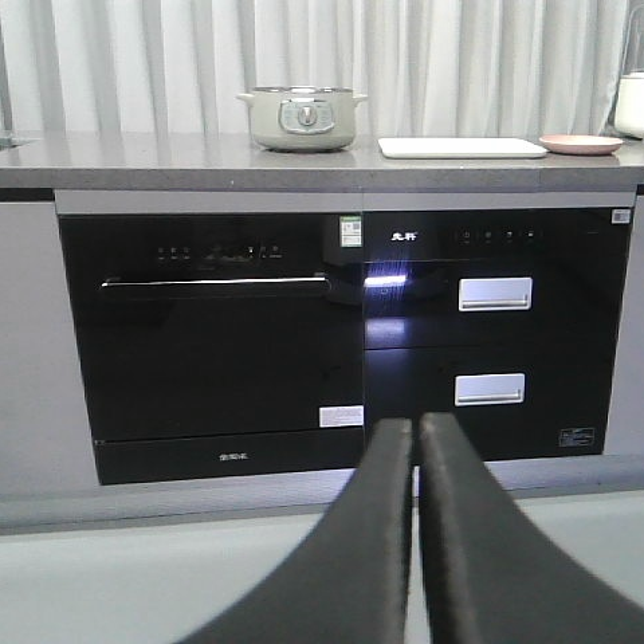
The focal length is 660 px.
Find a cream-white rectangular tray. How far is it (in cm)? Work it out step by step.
Location: (404, 148)
Edges: (380, 147), (544, 147)
Span in the image = 544 - 380 = 164 px
Real span ~ 38.5 cm
Depth = focal length * real span / span in the image = 660 * 38.5 / 164 = 154.9 cm
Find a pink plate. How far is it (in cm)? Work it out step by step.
Location: (565, 144)
Edges: (541, 143), (618, 147)
Span in the image = sqrt((618 - 541)**2 + (147 - 143)**2) = 77 px
Real span ~ 17.7 cm
Depth = focal length * real span / span in the image = 660 * 17.7 / 77 = 151.7 cm
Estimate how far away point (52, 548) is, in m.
1.469
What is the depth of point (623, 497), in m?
1.669
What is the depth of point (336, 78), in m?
1.886
